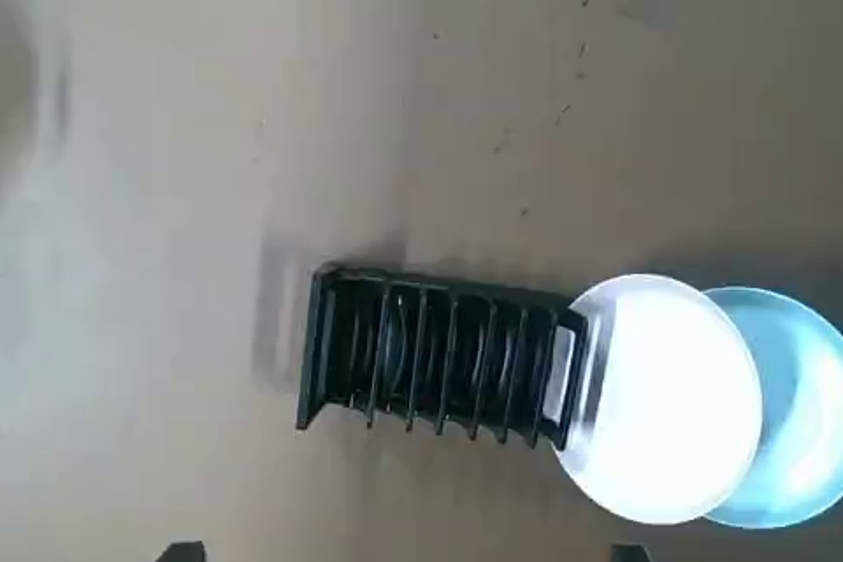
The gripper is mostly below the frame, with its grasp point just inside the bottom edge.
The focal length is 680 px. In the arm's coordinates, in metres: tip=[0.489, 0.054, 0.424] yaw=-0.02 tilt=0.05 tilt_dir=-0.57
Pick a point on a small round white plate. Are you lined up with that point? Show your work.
Small round white plate: at (668, 413)
Where the gripper would land: (421, 315)
Error right in the picture ≈ 0.191 m
Error up in the picture ≈ -0.078 m
Picture right, in the arm's axes = (cos(yaw), sin(yaw)) = (cos(-0.02), sin(-0.02)) = (1.000, -0.020)
Picture up, in the arm's axes = (-sin(yaw), cos(yaw)) = (0.020, 1.000)
Move = error right × picture right + error up × picture up = 0.191 × (1.000, -0.020) + (-0.078) × (0.020, 1.000) = (0.189, -0.082) m
New position = tip + move = (0.489, 0.054) + (0.189, -0.082) = (0.678, -0.028) m
Length of the move = √(0.189² + (-0.082)²) = 0.206 m
Lined up (within 0.02 m)? 0.206 ≥ 0.02, so no
